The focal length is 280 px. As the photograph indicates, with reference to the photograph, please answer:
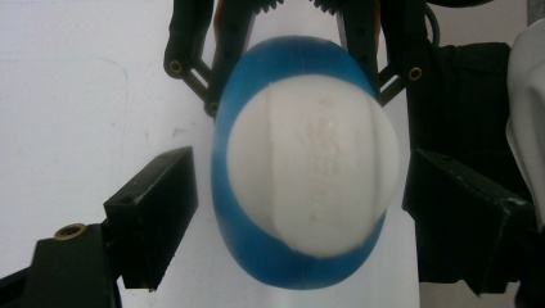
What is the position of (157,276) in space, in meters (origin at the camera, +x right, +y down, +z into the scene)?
(-0.039, 0.041, 0.094)

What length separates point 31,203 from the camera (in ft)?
0.943

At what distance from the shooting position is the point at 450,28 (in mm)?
1005

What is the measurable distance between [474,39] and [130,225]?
4.191 ft

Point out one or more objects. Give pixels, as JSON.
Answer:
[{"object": "cap", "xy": [315, 173]}]

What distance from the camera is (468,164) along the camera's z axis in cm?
39.2

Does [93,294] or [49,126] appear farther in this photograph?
[49,126]

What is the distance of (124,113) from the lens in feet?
0.981

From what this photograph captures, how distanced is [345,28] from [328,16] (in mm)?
256

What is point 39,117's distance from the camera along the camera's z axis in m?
0.301

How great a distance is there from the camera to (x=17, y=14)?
1.044ft

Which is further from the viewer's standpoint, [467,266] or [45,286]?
[467,266]

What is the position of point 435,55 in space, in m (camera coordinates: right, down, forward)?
(0.246, -0.149, 0.419)

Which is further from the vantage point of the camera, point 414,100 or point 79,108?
point 414,100

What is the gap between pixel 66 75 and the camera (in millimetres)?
307

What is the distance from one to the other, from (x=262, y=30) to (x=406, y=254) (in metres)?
0.280

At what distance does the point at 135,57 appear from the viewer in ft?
1.012

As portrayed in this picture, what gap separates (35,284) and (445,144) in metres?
0.468
